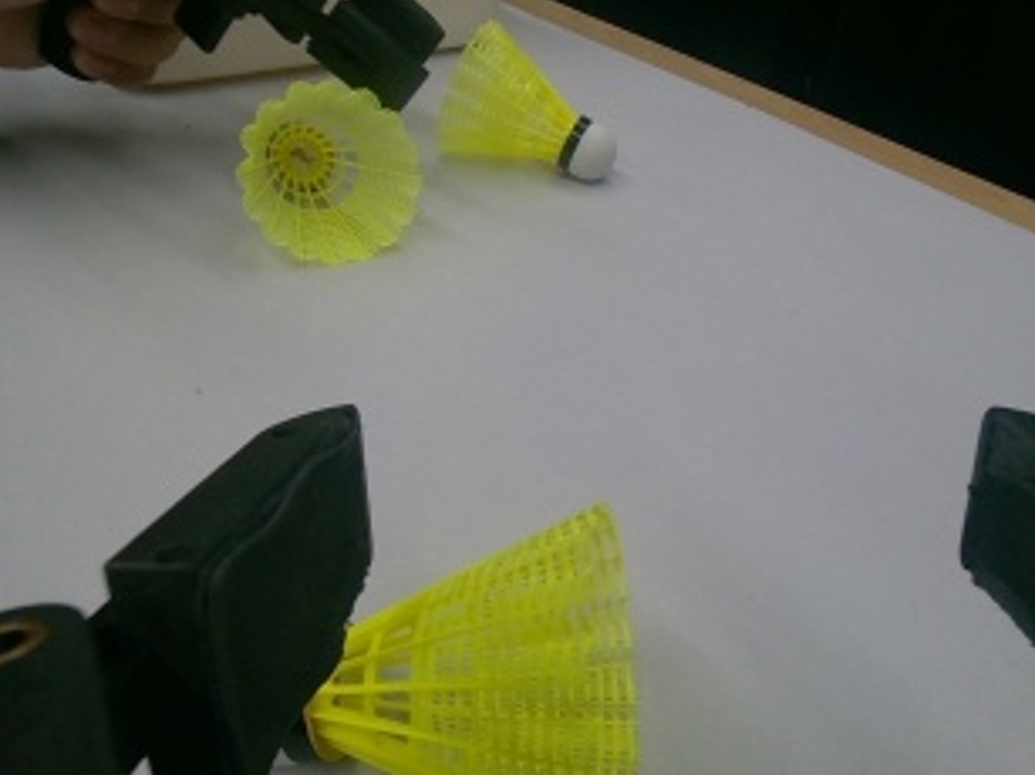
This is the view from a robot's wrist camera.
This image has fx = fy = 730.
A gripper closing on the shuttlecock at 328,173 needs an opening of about 0.063m.
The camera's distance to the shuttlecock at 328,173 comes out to 0.277m.
